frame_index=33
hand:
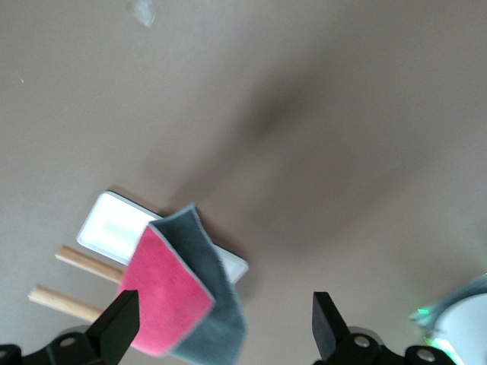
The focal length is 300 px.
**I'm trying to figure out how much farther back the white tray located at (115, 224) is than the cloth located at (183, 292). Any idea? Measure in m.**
0.065 m

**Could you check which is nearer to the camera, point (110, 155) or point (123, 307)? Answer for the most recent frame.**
point (123, 307)

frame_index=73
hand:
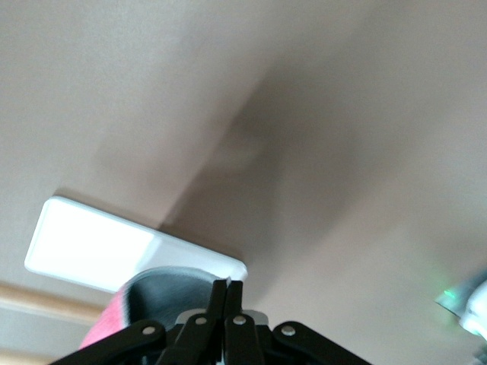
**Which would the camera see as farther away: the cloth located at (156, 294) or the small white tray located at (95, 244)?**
the small white tray

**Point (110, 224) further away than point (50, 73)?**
yes

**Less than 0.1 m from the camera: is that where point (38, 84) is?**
no

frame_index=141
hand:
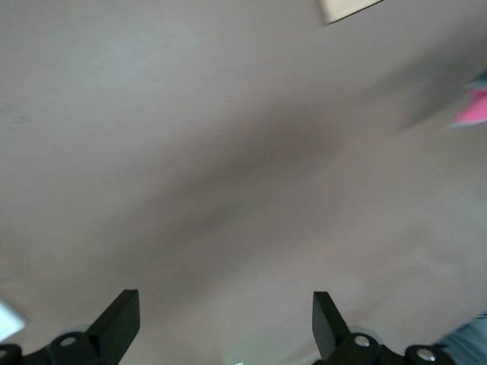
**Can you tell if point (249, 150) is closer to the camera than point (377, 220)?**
yes

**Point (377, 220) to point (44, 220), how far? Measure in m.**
0.652 m

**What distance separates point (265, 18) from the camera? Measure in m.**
0.483 m

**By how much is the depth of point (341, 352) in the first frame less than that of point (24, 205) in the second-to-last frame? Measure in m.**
0.208 m

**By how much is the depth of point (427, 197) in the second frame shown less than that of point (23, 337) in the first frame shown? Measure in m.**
0.182 m

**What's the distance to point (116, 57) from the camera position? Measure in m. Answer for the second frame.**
0.249 m

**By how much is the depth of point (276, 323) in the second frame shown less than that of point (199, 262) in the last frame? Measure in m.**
0.122 m

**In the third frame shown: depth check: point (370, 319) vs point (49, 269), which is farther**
point (370, 319)

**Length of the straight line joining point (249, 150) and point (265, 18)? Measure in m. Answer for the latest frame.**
0.223 m

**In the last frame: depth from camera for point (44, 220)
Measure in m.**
0.490 m

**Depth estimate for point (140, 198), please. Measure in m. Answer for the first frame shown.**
0.410 m

